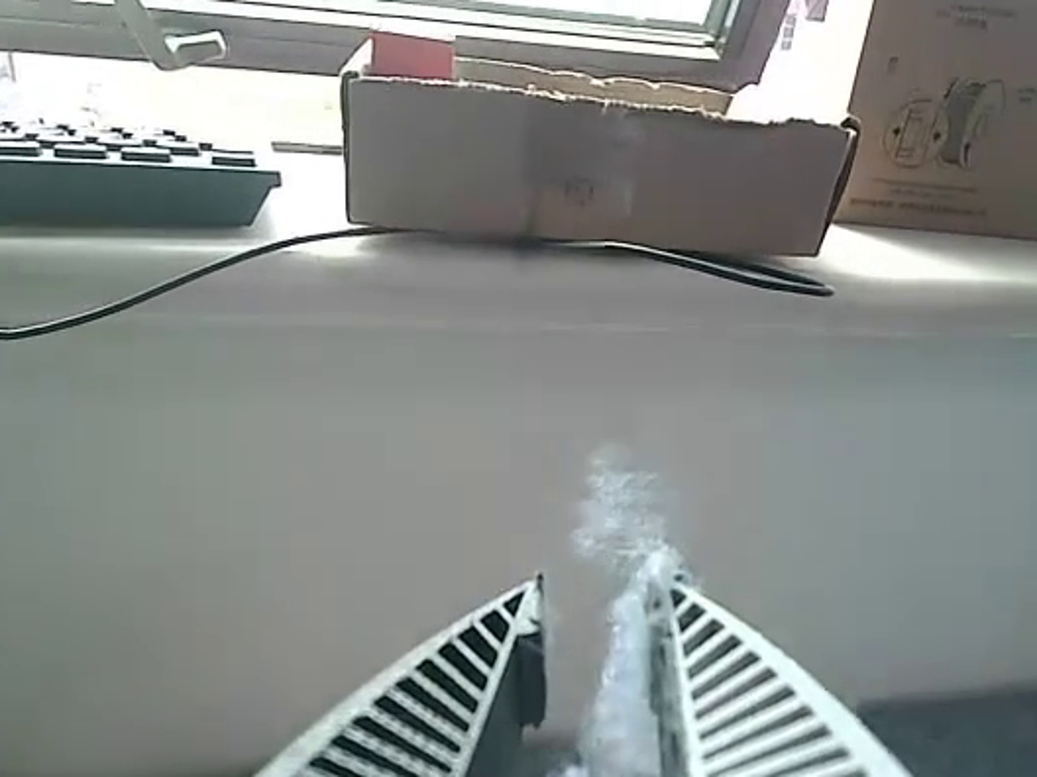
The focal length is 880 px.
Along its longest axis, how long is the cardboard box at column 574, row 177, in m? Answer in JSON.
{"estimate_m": 0.179}
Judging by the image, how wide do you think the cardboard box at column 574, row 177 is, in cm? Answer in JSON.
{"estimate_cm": 4.9}
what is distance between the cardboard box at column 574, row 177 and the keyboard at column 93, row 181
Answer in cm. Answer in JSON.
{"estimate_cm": 15.9}
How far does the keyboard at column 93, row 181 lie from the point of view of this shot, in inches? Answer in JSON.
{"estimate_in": 11.4}
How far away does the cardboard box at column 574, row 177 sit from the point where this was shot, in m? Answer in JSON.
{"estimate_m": 0.311}
